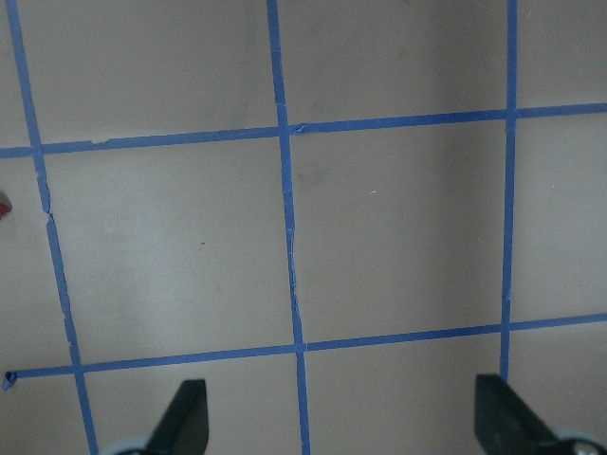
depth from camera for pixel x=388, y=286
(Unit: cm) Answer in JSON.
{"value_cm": 48.6}
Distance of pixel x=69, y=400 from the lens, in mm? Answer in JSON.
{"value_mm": 488}
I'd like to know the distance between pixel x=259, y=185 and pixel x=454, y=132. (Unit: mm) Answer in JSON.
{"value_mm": 209}
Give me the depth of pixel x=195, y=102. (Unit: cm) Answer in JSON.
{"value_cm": 43.3}
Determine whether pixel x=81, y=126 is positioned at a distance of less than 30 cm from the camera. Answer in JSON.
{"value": false}
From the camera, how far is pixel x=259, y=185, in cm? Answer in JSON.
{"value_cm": 45.4}
